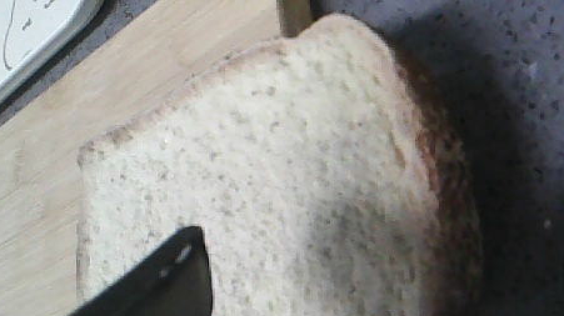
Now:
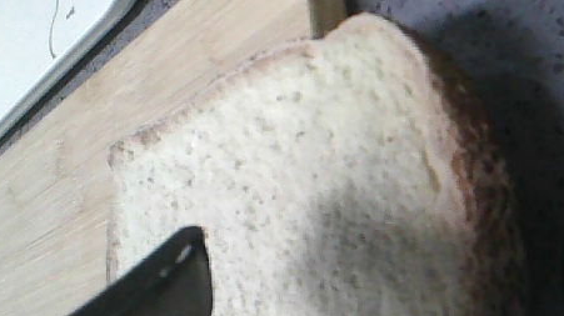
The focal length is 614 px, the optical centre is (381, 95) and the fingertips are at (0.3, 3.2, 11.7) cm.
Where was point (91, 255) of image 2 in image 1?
[55, 258]
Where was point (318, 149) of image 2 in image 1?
[292, 136]
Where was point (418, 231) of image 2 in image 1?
[386, 203]
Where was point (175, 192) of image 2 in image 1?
[149, 187]
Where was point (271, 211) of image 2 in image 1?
[247, 196]
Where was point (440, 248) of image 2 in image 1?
[406, 215]
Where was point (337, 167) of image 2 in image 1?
[310, 152]
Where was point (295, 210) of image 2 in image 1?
[270, 193]
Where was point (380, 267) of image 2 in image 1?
[352, 238]
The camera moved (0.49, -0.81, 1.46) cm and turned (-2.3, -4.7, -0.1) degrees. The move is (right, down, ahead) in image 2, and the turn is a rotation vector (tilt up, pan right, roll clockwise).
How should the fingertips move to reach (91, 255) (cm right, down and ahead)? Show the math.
Match in image 1: (55, 258)
Lens distortion: small
With the camera's turn undone = (55, 258) rotated by (2.3, 4.7, 0.1) degrees = (119, 226)
Shift in y = 226 - 255 = -29 px
Pixels from centre = 226 - 95 = 131 px
Depth = (focal length * move down - pixels from centre * move ahead) / shift = (614 * (-0.81) - 131 * 1.46) / (-29) = (-497.34 - 191.26) / (-29) = -688.6 / (-29) = 23.7 cm
Right of the camera ~ -11.0 cm
Down from the camera ~ 6.1 cm
From the fingertips = (right, down, depth) - fingertips = (-11.0, 6.1, 23.7) - (0.3, 3.2, 11.7) = (-11.3, 2.9, 12.0) cm
Between the fingers? no
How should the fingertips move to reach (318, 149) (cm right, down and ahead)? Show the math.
Match in image 1: (292, 136)
Lens distortion: small
With the camera's turn undone = (292, 136) rotated by (2.3, 4.7, 0.1) degrees = (343, 111)
Shift in y = 111 - 149 = -38 px
Pixels from centre = 111 - 95 = 16 px
Depth = (focal length * move down - pixels from centre * move ahead) / shift = (614 * (-0.81) - 16 * 1.46) / (-38) = (-497.34 - 23.36) / (-38) = -520.7 / (-38) = 13.7 cm
Right of the camera = (x - centre x) * depth / focal length = (318 - 381) * 13.7 / 614 = -1.4 cm
Down from the camera = (y - centre y) * depth / focal length = (149 - 95) * 13.7 / 614 = 1.2 cm
From the fingertips = (right, down, depth) - fingertips = (-1.4, 1.2, 13.7) - (0.3, 3.2, 11.7) = (-1.7, -2.0, 2.0) cm
Between the fingers? no
